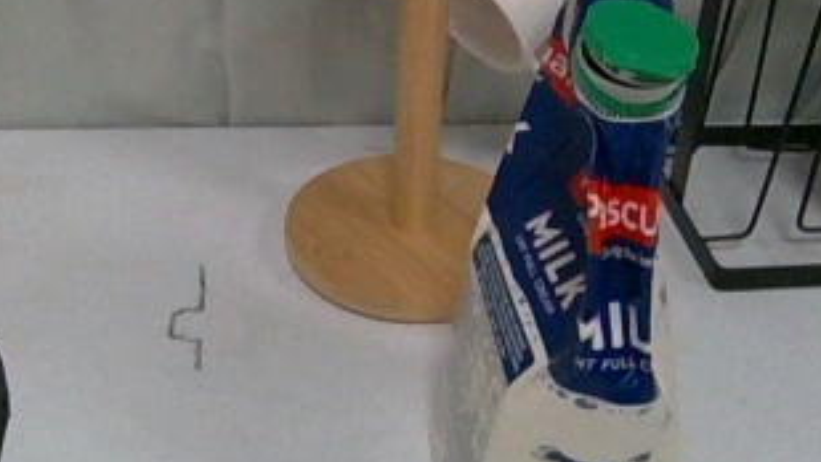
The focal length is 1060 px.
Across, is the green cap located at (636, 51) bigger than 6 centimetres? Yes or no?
no
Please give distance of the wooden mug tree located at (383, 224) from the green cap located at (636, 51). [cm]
~26.2 centimetres
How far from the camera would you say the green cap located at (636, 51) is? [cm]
~26.6 centimetres
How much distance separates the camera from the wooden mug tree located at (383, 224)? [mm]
~515 millimetres
